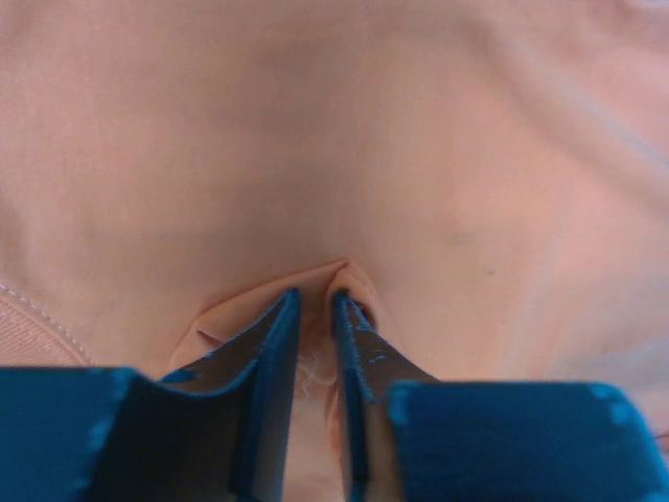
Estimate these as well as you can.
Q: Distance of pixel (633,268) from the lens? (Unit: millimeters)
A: about 225 millimeters
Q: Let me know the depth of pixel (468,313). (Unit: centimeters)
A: about 19.1 centimeters
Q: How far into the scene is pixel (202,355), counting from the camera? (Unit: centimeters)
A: about 14.7 centimeters
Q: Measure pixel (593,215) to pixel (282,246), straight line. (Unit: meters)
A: about 0.153 meters
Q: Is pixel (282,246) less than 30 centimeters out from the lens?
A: yes
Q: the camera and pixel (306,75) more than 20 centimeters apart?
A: no
